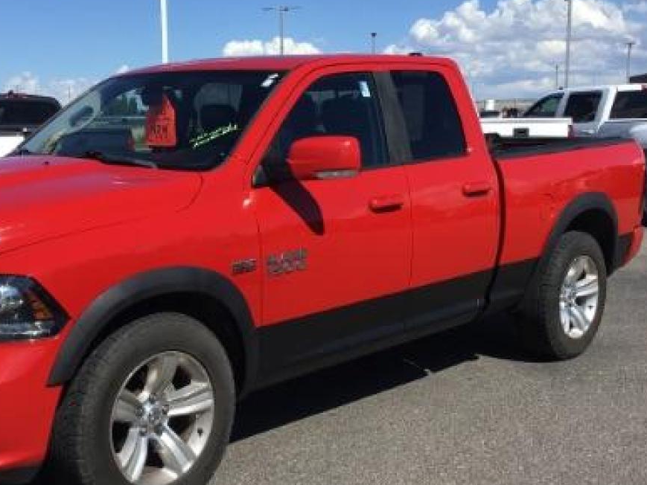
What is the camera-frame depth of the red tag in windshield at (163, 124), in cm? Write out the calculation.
Edge pixels: (163, 93), (163, 148)
True size across the line of sight ≈ 26.5 cm
Size in the image = 148 - 93 = 55 px
Focal length ≈ 900 px
Distance = focal length · true size / size in the image = 900 · 26.5 / 55 = 433.6 cm
